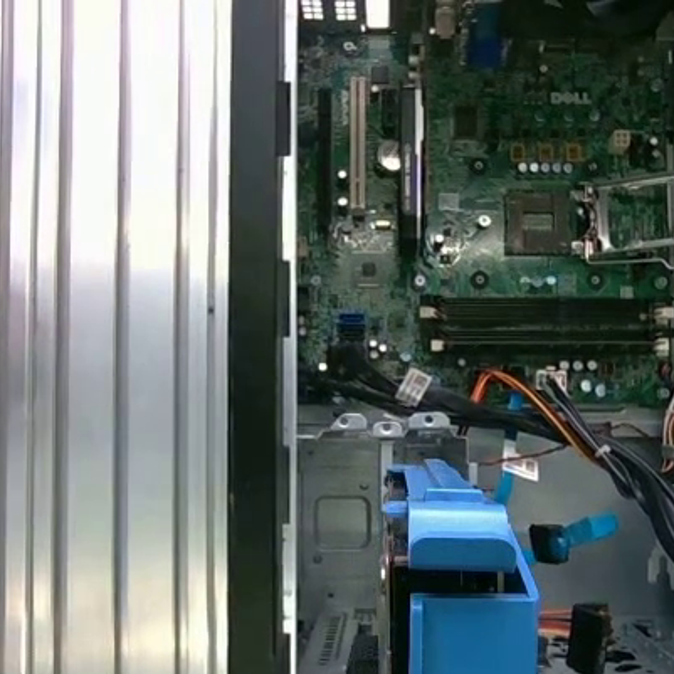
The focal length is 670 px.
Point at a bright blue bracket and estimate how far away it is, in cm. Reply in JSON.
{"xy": [473, 663], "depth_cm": 10.7}
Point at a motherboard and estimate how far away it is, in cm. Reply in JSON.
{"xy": [494, 202], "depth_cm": 43.2}
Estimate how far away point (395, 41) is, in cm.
43.5
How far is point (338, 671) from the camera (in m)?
0.322
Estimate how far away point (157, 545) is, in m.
0.438
